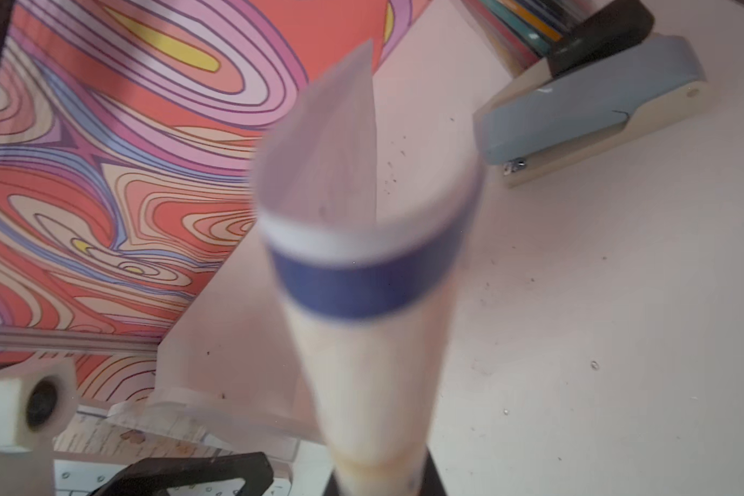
Give me the range from the camera to the blue stapler. (Unit: cm) -> About 25.2 cm.
Would a ruler show the blue stapler as wider than 4 cm? -> Yes.
